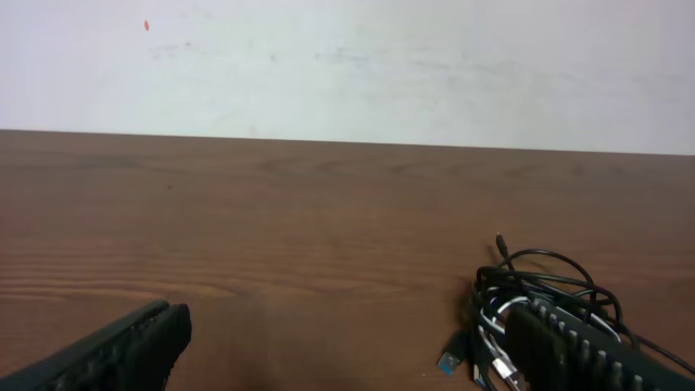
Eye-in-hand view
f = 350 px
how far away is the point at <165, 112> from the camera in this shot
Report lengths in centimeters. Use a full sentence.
The distance from the camera to the point at <165, 112> is 53.3 cm.

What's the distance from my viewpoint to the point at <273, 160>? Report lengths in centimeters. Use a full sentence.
In camera coordinates, the point at <273, 160> has a depth of 52.4 cm.

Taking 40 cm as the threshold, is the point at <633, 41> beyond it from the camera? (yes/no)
Yes

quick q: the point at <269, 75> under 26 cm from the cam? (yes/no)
No

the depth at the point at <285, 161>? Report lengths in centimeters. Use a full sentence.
The point at <285, 161> appears at a camera distance of 52.5 cm.

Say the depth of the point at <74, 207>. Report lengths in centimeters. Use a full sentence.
From the viewpoint of this photo, the point at <74, 207> is 38.5 cm away.

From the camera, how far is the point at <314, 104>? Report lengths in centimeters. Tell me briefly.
The scene depth at the point at <314, 104> is 55.9 cm.

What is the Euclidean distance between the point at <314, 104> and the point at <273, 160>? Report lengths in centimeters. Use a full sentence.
A straight line from the point at <314, 104> to the point at <273, 160> would be 11.3 cm long.

